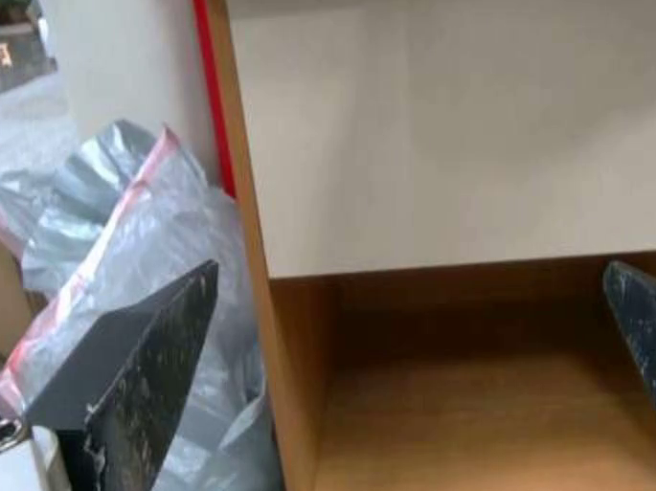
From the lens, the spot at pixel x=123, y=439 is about 84 millimetres away.
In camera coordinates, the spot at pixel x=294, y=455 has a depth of 398 millimetres.
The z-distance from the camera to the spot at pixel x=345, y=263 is 323 millimetres.
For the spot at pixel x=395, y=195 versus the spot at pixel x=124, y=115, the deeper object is the spot at pixel x=124, y=115.
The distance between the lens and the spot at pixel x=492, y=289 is 649 millimetres.
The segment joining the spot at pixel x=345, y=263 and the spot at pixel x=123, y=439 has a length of 245 millimetres.
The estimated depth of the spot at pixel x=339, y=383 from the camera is 575 millimetres.
